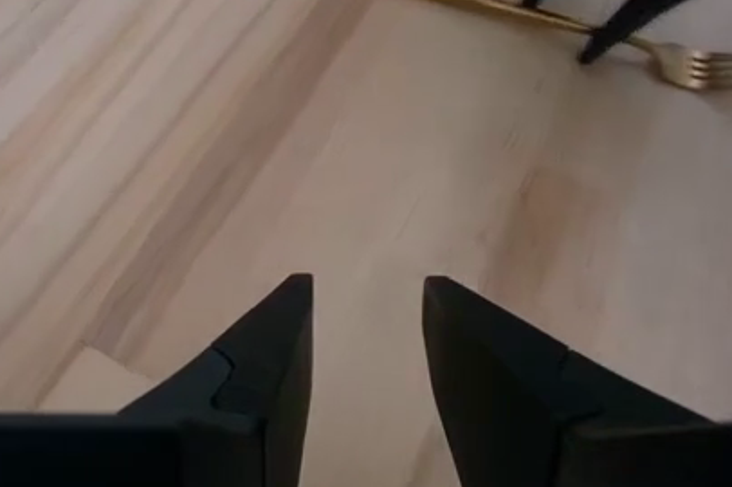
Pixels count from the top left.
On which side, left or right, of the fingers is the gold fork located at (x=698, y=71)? right
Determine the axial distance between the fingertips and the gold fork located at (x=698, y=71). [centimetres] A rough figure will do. 20
